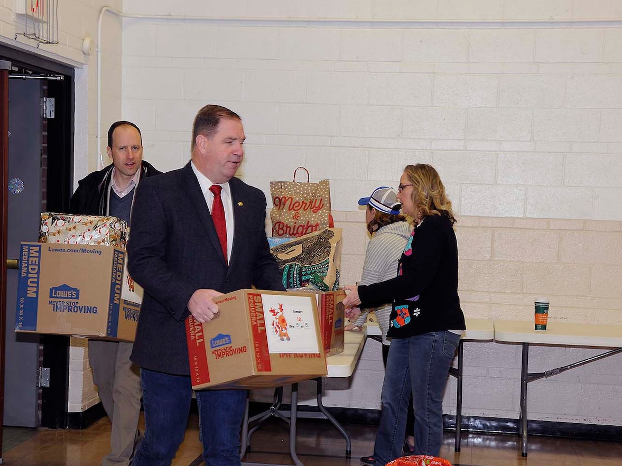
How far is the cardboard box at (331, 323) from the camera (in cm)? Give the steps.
Edges: (330, 291), (339, 353)
Real size ≈ 28.4 cm
Size in pixels = √((339 - 330)² + (353 - 291)²) = 63 px
Focal length ≈ 800 px
Depth = focal length · real size / size in pixels = 800 · 28.4 / 63 = 360.6 cm
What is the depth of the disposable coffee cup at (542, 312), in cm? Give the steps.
Edges: (542, 299), (539, 331)
Real size ≈ 18.8 cm
Size in pixels = √((542 - 539)² + (331 - 299)²) = 32 px
Depth = focal length · real size / size in pixels = 800 · 18.8 / 32 = 470.0 cm
